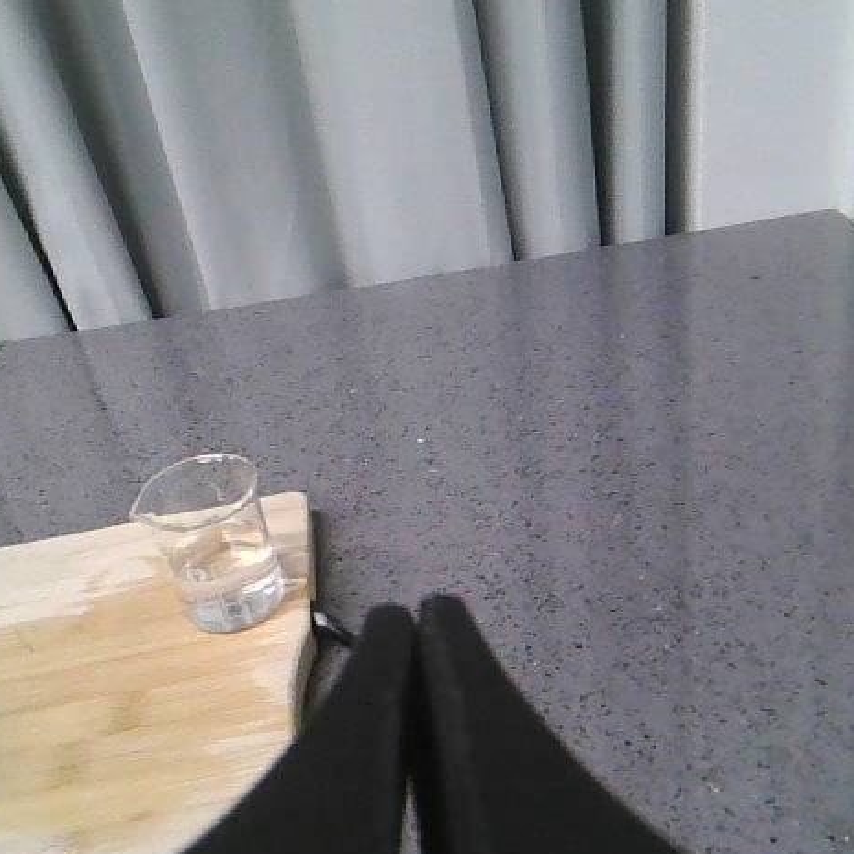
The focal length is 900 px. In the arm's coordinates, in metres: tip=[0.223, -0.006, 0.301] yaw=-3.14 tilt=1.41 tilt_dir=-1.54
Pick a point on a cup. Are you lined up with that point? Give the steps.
Cup: at (199, 505)
Spot straight below the gripper: below the picture
Offset right in the picture ≈ -0.114 m
Offset up in the picture ≈ 0.221 m
Picture right, in the arm's axes = (cos(yaw), sin(yaw)) = (cos(-3.14), sin(-3.14)) = (-1.000, -0.002)
Picture up, in the arm's axes = (-sin(yaw), cos(yaw)) = (0.002, -1.000)
Move = offset right × picture right + offset up × picture up = -0.114 × (-1.000, -0.002) + 0.221 × (0.002, -1.000) = (0.114, -0.221) m
New position = tip + move = (0.223, -0.006) + (0.114, -0.221) = (0.337, -0.227) m
Distance to move = √(0.114² + (-0.221)²) = 0.249 m
Lined up (within 0.02 m)? 0.249 ≥ 0.02, so no
